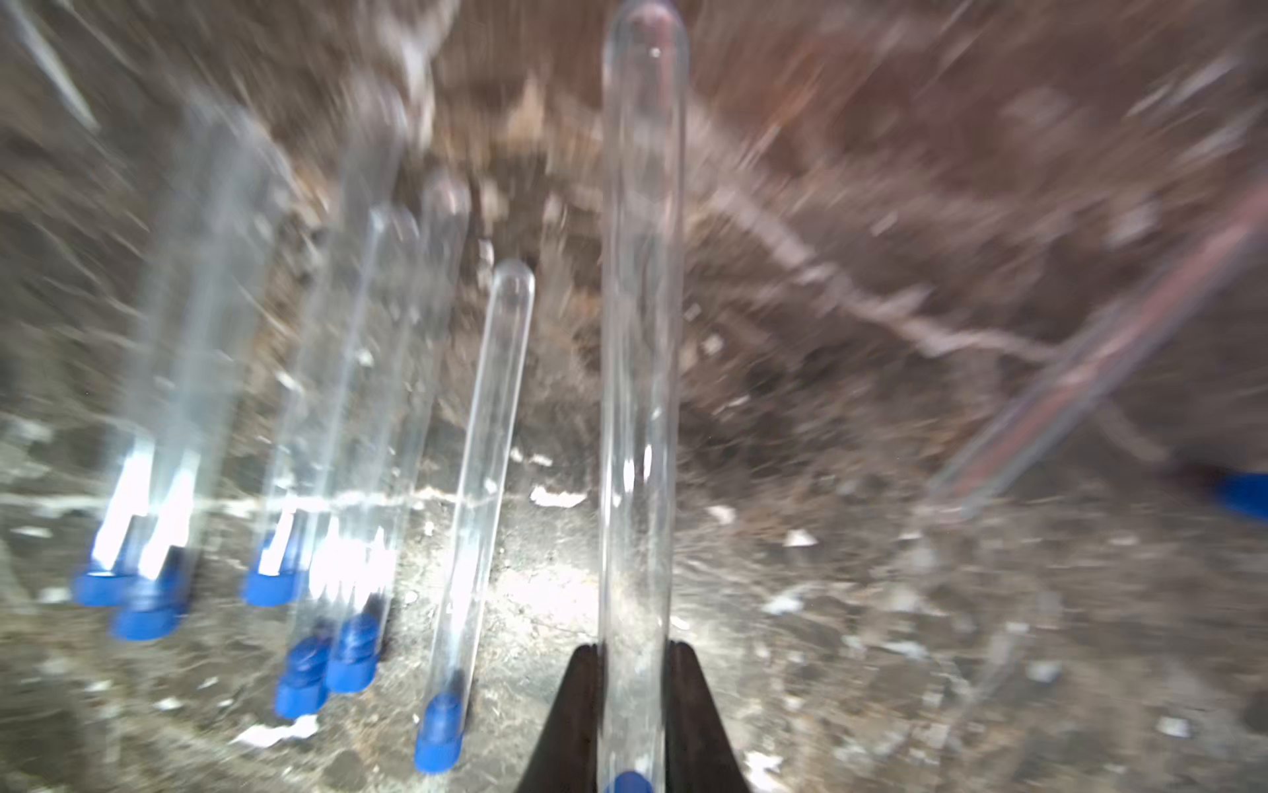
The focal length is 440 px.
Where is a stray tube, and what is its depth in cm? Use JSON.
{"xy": [1097, 371], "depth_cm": 15.0}
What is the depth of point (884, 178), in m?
0.15
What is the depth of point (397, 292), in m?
0.15
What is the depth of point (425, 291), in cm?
15.2
